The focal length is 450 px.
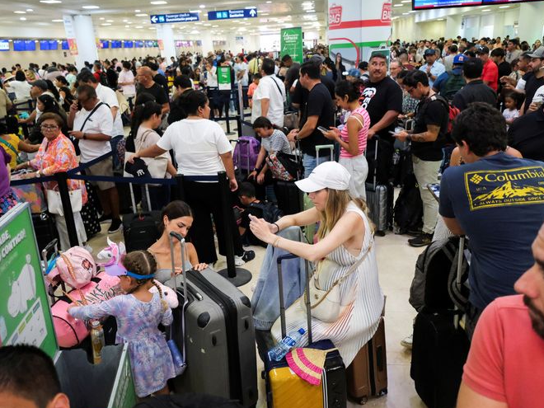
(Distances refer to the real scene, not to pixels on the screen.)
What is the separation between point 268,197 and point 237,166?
23.9 inches

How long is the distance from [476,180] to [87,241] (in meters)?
4.72

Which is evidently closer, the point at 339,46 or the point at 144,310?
the point at 144,310

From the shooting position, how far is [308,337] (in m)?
2.51

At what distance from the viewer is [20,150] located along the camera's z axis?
5807 millimetres

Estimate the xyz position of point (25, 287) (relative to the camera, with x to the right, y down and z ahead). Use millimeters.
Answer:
(-938, 316, 1678)

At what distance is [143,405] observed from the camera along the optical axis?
5.00 feet

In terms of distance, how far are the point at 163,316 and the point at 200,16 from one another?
2664 cm

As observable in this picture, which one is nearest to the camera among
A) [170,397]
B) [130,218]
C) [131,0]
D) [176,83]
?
[170,397]

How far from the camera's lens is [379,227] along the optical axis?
5.18 m

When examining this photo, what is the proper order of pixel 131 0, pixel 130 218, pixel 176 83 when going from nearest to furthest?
pixel 130 218, pixel 176 83, pixel 131 0

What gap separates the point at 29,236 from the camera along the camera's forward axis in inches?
68.8

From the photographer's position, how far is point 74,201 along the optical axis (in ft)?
15.6

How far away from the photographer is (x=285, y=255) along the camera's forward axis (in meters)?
2.46

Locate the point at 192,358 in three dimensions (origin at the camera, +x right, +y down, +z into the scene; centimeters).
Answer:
(-46, 90, 259)

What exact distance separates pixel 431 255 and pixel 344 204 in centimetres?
59

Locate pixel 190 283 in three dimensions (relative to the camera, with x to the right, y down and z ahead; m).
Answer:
(-0.50, 0.49, 2.74)

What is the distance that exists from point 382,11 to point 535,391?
10357 mm

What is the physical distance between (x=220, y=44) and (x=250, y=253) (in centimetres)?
5400

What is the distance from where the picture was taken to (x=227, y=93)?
1178 cm

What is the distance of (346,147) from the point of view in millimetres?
4551

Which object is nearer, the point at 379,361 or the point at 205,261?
the point at 379,361

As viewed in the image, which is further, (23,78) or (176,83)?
(23,78)
